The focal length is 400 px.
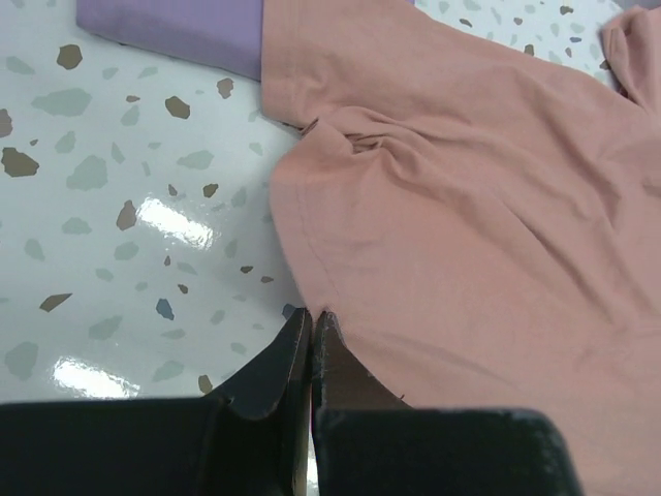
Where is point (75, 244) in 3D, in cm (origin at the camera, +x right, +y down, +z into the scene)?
(-17.0, -0.5, 25.9)

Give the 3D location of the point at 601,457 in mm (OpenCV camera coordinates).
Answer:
(228, 178, 343)

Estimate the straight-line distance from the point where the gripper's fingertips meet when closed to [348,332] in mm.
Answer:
133

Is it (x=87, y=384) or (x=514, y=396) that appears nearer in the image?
(x=87, y=384)

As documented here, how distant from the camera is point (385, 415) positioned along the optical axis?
3.3 centimetres

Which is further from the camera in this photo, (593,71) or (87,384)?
(593,71)

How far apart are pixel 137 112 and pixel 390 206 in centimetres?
19.5

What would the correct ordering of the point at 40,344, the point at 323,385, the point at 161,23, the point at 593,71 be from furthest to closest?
the point at 593,71
the point at 161,23
the point at 40,344
the point at 323,385

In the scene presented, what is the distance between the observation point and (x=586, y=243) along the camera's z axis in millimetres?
378

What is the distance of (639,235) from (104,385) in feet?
1.608

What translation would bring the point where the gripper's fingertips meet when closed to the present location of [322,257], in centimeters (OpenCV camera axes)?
(-0.2, -2.0, 12.8)

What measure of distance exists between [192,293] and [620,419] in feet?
1.259

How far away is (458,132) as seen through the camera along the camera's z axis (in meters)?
0.341

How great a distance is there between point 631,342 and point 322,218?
328 millimetres

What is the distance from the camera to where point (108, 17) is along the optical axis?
0.264 metres

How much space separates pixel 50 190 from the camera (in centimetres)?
25.9

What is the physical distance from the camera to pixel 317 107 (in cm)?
30.8

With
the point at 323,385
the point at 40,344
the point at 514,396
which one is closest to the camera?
the point at 323,385

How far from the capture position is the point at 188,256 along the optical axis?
27.9 centimetres

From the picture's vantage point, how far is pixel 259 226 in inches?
11.68

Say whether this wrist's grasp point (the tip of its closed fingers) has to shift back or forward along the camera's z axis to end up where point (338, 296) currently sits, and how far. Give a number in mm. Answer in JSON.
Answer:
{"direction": "forward", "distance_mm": 130}

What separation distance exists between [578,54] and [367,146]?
0.945 feet

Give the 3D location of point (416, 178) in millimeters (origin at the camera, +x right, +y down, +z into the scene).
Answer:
(62, -57, 315)

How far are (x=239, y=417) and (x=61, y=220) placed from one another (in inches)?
10.94

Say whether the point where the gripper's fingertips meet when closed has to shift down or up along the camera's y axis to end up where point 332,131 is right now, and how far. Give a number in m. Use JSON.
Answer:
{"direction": "up", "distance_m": 0.107}

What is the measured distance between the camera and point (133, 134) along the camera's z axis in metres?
0.278

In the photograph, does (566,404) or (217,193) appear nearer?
(217,193)
